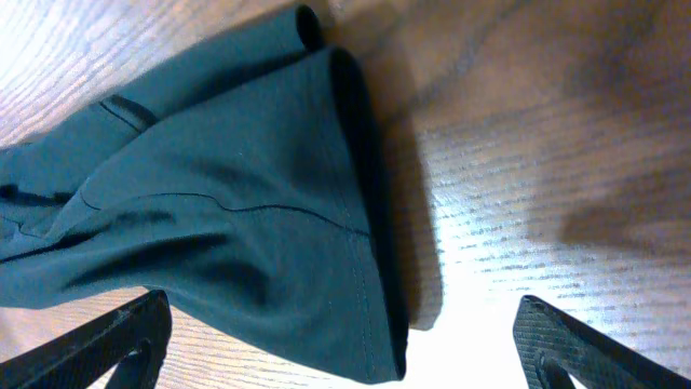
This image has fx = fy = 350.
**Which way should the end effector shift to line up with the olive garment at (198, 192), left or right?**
left

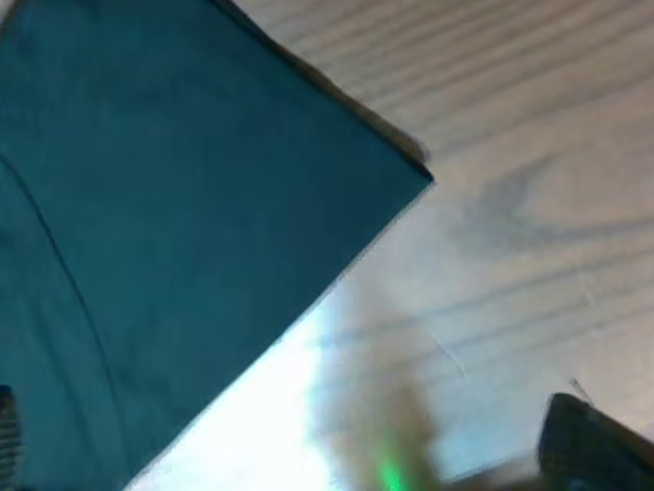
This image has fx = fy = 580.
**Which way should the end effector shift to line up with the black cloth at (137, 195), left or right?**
left

